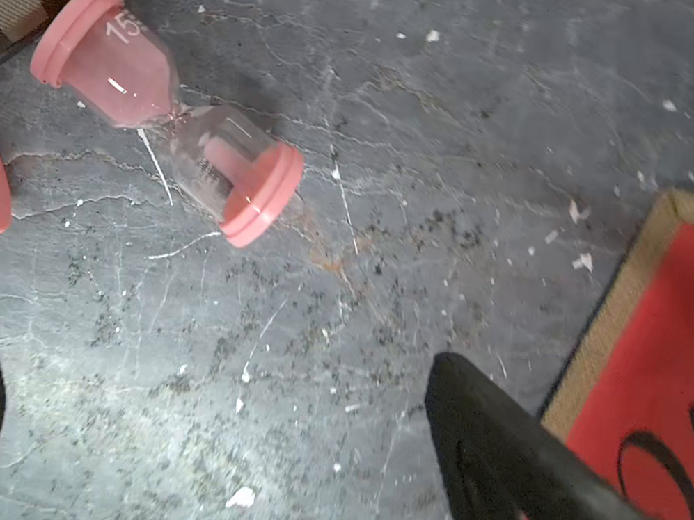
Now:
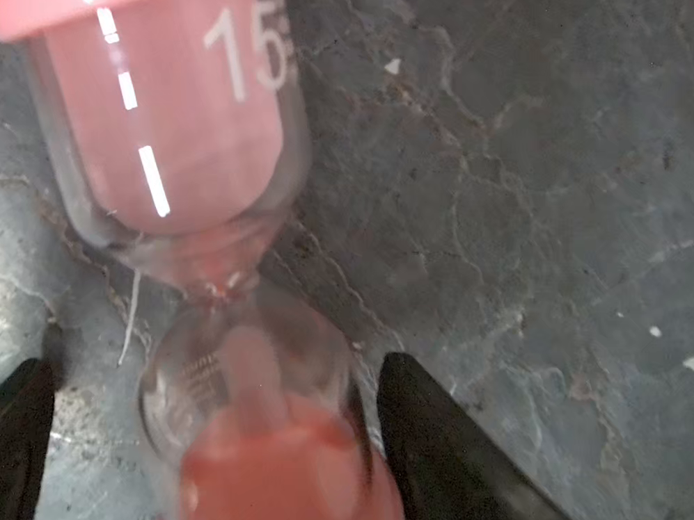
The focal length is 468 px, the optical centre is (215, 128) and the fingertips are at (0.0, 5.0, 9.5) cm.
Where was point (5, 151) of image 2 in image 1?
[73, 144]
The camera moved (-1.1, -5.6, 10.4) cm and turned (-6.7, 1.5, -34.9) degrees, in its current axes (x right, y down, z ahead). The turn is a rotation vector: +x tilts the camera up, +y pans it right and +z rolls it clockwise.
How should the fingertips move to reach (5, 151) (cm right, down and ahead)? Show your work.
Match in image 1: (73, 144)
Lens distortion: small
Without the rotation = (73, 144) rotated by (6.7, -1.5, 34.9) degrees = (91, 3)
Shift in y = 3 - 151 = -148 px
Pixels from centre = 3 - 128 = -125 px
Depth = (focal length * move down - pixels from centre * move ahead) / shift = (468 * (-5.6) - (-125) * 10.4) / (-148) = (-2620.8 - (-1300)) / (-148) = -1320.8 / (-148) = 8.9 cm
Right of the camera = (x - centre x) * depth / focal length = (5 - 215) * 8.9 / 468 = -4.0 cm
Down from the camera = (y - centre y) * depth / focal length = (151 - 128) * 8.9 / 468 = 0.4 cm
From the fingertips = (right, down, depth) - fingertips = (-4.0, 0.4, 8.9) - (0.0, 5.0, 9.5) = (-4.0, -4.6, -0.6) cm
Between the fingers? no
